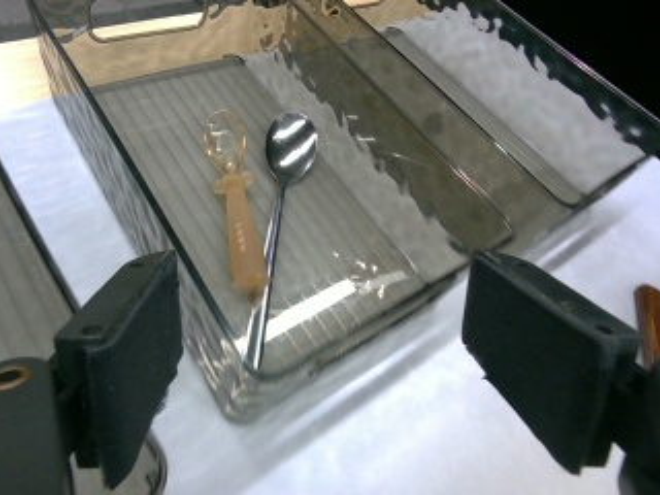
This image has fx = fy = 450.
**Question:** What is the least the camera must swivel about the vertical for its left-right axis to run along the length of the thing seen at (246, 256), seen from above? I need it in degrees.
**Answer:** 77°.

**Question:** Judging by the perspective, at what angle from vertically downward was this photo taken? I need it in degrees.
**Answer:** 38°.

